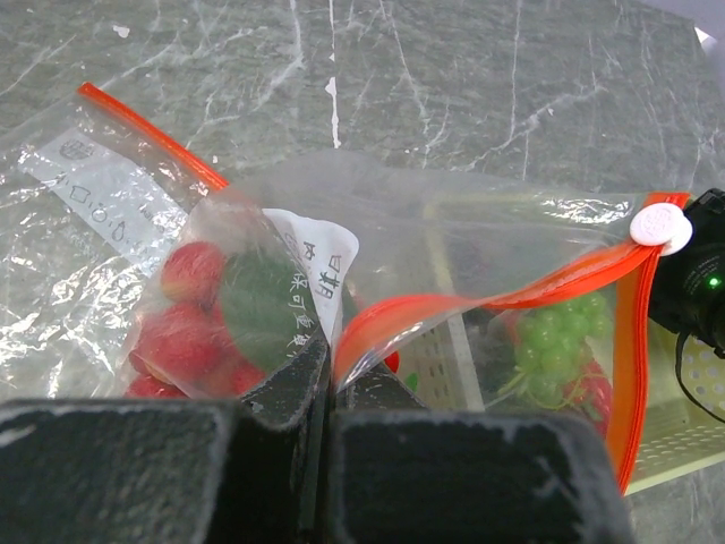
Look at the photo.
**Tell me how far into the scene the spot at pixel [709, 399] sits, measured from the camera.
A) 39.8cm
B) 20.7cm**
A

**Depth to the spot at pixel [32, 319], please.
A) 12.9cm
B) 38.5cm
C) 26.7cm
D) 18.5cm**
C

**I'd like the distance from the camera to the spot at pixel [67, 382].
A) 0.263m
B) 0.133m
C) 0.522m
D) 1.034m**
A

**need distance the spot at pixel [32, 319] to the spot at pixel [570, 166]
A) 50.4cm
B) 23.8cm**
A

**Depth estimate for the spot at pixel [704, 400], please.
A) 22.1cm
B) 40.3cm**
B

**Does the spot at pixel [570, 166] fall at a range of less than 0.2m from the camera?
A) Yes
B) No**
B

